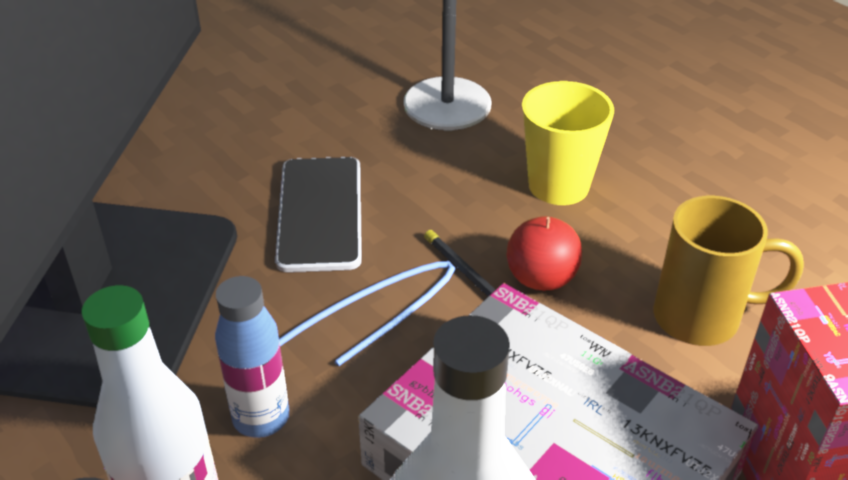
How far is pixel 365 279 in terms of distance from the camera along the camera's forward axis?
2.763 feet

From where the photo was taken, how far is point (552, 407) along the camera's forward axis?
668 millimetres

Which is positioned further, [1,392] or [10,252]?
[1,392]

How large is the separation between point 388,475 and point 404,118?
1.451 ft

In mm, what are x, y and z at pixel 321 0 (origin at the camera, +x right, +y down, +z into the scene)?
(-125, -292, 1201)

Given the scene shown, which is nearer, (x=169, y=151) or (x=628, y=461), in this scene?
(x=628, y=461)

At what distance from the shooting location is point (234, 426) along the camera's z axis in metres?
0.73

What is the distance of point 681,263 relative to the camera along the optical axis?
0.75 meters

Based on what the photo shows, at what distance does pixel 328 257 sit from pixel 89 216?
198 mm

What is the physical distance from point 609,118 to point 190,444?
0.48 m

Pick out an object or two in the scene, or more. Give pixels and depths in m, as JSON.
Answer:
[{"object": "phone", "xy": [319, 215], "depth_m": 0.891}]

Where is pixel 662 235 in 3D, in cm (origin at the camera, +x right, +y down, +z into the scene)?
(21.4, -0.4, 88.4)

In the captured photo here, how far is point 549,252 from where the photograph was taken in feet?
2.60

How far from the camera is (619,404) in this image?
0.67m

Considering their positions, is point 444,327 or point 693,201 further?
point 693,201

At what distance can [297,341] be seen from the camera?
0.79 m

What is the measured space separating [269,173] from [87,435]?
323 mm

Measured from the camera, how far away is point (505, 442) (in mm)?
433
